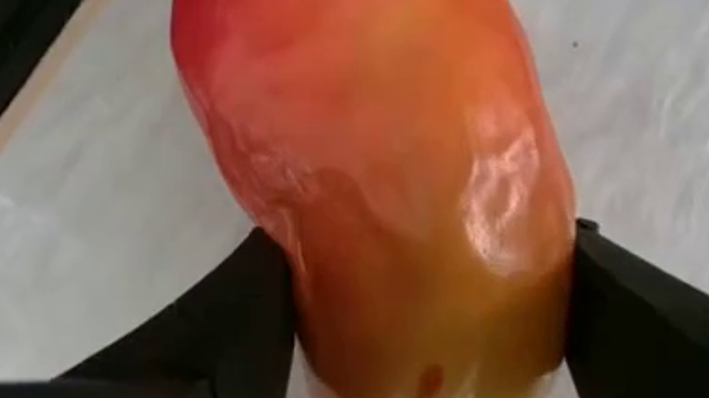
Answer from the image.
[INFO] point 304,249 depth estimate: 3.6 in
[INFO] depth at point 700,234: 5.3 in
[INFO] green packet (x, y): not in this picture
